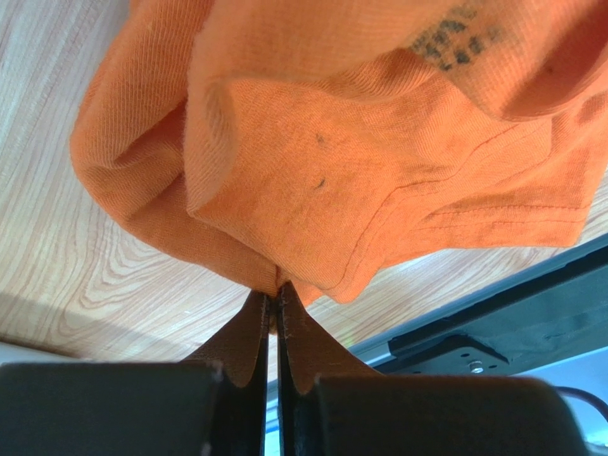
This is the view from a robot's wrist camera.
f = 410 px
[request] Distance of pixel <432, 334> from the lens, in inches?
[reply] 11.2
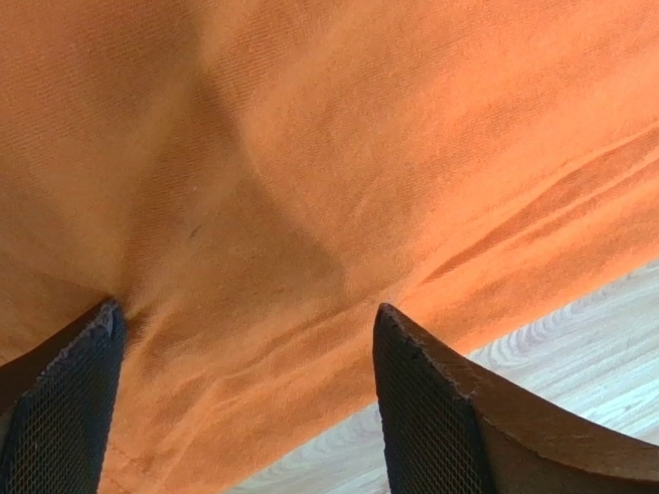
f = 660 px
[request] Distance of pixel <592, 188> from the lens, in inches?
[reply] 6.8
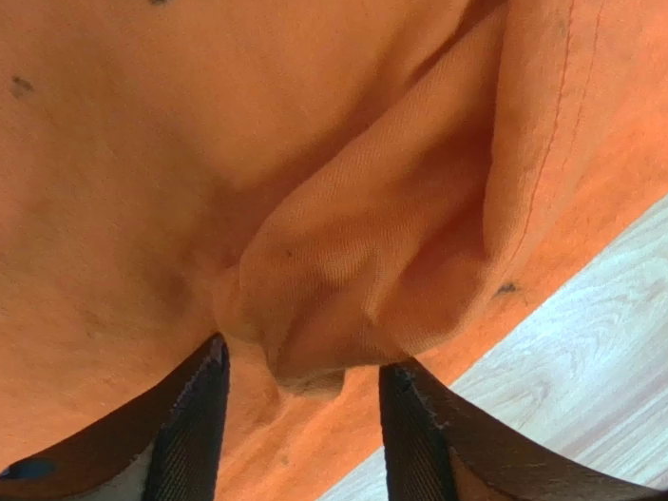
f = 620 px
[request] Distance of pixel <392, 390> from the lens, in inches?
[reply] 4.5
